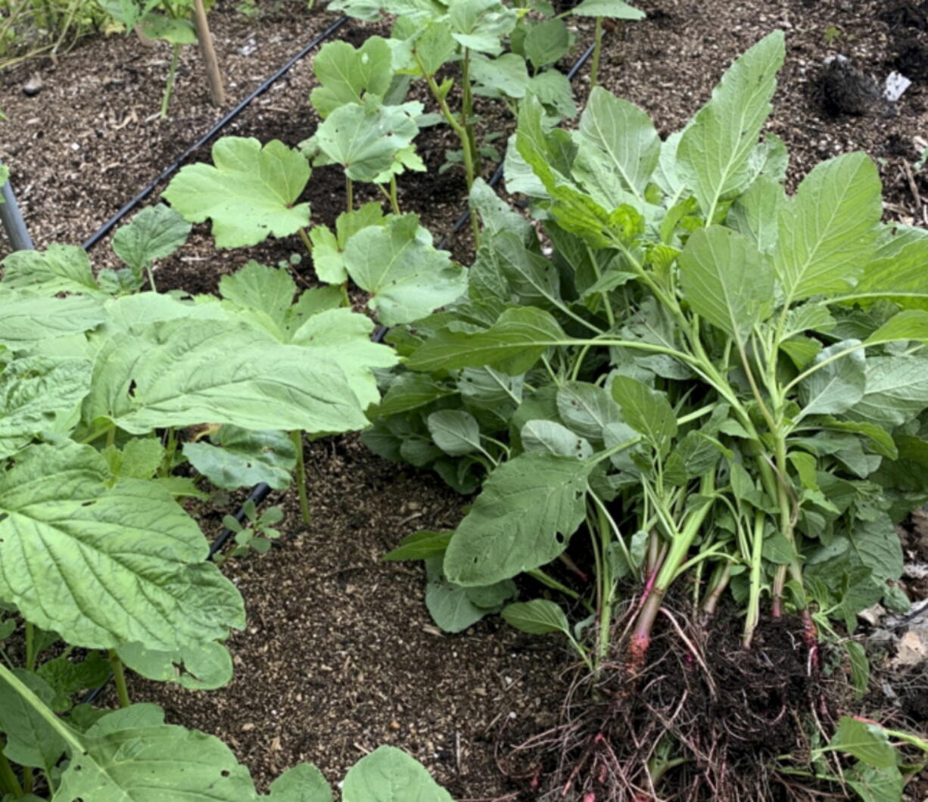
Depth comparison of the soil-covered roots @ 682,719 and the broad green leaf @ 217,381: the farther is the soil-covered roots.
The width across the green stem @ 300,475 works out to 0.01m.
